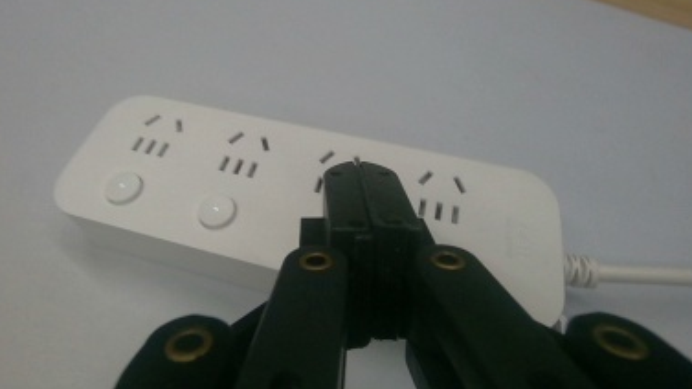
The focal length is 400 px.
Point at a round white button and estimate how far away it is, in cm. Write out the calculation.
Position in the image: (125, 184)
Endpoints: (105, 188), (140, 188)
Apparent size = 140 − 105 = 35 px
Actual size ≈ 1.4 cm
Depth = focal length × actual size / apparent size = 400 × 1.4 / 35 = 16.0 cm
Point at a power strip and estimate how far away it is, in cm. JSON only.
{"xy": [188, 188], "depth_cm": 16.4}
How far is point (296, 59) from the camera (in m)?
0.25
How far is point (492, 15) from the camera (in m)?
0.27
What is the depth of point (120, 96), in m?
0.23
